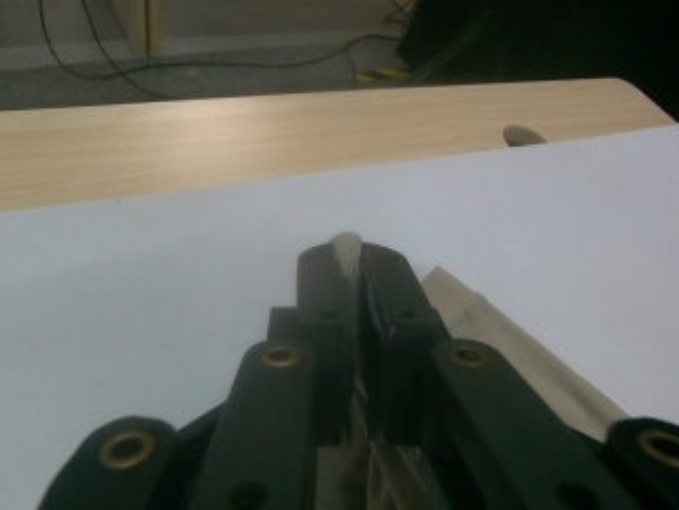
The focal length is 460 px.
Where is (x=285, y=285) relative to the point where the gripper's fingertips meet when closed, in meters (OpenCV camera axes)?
(-0.029, 0.008, 0.124)

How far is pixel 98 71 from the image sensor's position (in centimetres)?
124.3

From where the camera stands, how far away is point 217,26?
1.54 m

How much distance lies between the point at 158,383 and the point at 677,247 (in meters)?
0.38

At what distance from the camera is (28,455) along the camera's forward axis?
161mm

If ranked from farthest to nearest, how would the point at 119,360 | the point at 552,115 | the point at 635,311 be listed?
the point at 552,115 > the point at 635,311 > the point at 119,360

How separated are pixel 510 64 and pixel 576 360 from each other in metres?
1.26

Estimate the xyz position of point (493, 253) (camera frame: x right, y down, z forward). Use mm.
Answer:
(97, -1, 300)

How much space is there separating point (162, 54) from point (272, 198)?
1343mm

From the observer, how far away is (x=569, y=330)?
0.927ft

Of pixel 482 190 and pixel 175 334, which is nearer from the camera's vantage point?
pixel 175 334

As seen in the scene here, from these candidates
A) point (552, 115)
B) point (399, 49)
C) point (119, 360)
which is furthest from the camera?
point (399, 49)

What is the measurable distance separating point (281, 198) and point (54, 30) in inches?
56.28

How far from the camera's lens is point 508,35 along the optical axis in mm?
1309

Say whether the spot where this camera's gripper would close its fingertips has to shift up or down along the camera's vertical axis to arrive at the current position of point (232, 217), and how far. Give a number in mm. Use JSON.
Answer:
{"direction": "up", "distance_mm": 28}

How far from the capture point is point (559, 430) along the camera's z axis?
2.24 inches

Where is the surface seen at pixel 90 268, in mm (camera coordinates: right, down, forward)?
(-118, 6, 209)

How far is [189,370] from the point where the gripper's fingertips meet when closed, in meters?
0.12

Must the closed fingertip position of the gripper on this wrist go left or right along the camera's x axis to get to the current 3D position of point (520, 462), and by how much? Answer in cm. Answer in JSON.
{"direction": "right", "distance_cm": 1.9}

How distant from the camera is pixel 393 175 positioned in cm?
31.4

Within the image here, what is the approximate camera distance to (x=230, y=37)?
5.006ft

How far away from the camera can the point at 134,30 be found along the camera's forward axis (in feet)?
4.30

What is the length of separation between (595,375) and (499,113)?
0.27 meters

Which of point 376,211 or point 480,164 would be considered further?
point 480,164

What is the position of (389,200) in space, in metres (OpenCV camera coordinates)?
(0.031, -0.035, 0.298)

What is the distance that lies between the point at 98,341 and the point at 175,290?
4.1cm

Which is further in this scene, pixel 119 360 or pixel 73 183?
pixel 73 183
